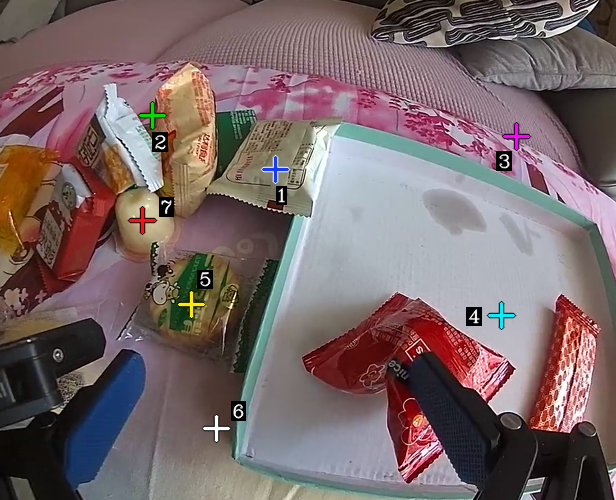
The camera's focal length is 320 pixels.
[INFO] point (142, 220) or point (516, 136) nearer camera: point (142, 220)
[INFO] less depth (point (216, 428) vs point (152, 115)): point (216, 428)
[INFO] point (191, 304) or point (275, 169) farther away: point (275, 169)
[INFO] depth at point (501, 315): 185mm
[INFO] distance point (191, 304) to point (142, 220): 62mm
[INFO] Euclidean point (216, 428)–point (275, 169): 139mm
